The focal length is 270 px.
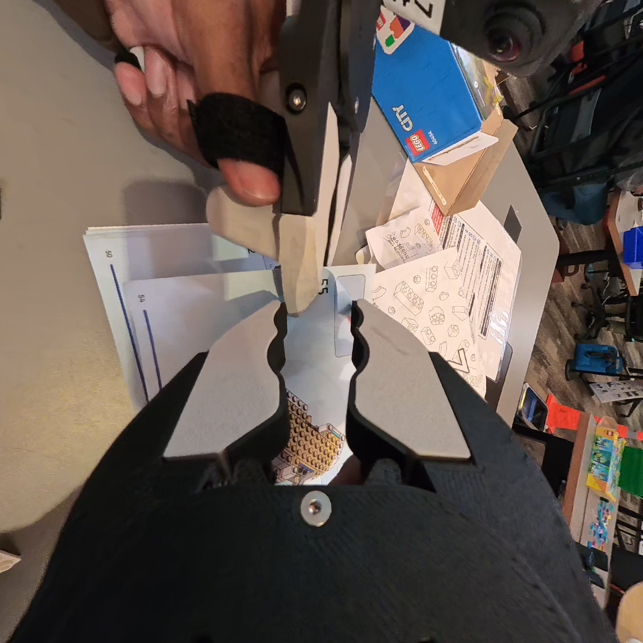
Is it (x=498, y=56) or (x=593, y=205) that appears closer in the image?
(x=498, y=56)

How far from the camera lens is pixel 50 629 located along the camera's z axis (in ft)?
0.13

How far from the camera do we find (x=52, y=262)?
0.471ft

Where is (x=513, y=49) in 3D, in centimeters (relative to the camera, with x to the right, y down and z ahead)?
(7.7, -11.0, 10.9)

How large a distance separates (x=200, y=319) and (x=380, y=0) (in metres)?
0.19

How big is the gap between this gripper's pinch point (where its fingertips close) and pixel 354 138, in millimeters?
98

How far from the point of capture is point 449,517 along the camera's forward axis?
1.91 inches

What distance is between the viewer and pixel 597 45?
6.690ft

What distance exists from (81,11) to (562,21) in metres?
0.18

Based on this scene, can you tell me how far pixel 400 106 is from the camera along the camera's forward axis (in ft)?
0.83

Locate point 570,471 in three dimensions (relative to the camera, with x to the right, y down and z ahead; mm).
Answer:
(1035, 623, 1121)

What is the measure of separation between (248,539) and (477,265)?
1.338 ft

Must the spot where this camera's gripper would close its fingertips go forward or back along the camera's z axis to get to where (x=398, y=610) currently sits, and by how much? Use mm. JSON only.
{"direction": "back", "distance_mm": 105}

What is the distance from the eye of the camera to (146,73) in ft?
0.38

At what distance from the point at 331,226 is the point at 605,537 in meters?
2.10

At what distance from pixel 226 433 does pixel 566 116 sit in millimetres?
2550

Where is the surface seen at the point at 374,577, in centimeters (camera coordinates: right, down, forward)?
(0.8, 4.0, 4.2)

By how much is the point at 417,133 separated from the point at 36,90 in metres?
0.28

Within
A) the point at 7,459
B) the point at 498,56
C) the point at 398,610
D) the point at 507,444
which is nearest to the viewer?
the point at 398,610

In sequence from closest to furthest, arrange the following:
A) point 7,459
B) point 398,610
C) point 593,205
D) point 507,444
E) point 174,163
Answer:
point 398,610, point 507,444, point 7,459, point 174,163, point 593,205

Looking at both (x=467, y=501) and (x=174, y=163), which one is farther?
(x=174, y=163)

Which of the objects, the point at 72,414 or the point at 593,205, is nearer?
the point at 72,414

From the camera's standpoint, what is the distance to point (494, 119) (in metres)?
0.38

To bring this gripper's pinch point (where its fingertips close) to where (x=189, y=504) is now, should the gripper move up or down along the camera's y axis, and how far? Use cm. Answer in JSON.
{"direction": "down", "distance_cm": 4.3}

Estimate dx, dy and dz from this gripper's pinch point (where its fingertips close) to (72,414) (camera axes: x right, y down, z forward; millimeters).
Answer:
(-136, 60, 4)

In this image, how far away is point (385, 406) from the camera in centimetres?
7.4

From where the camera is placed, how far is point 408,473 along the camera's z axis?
0.06 meters
